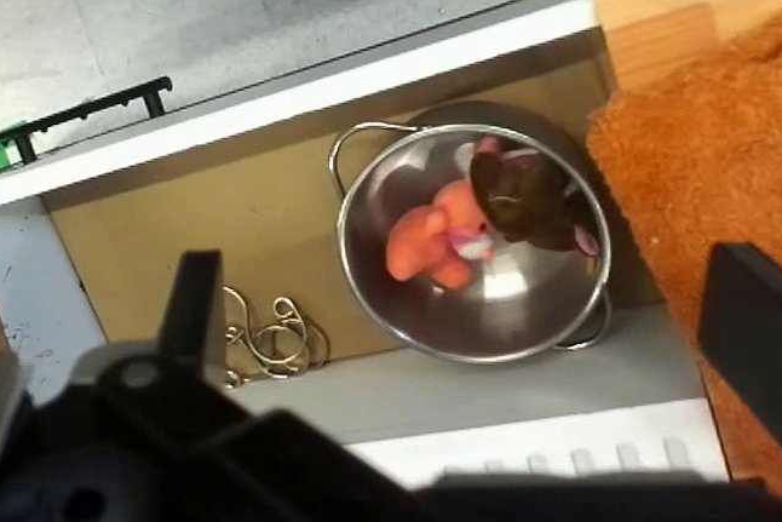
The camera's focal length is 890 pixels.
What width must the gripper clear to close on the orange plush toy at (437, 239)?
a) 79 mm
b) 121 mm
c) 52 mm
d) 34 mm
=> c)
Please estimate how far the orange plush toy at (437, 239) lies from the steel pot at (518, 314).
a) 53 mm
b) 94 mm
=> a)
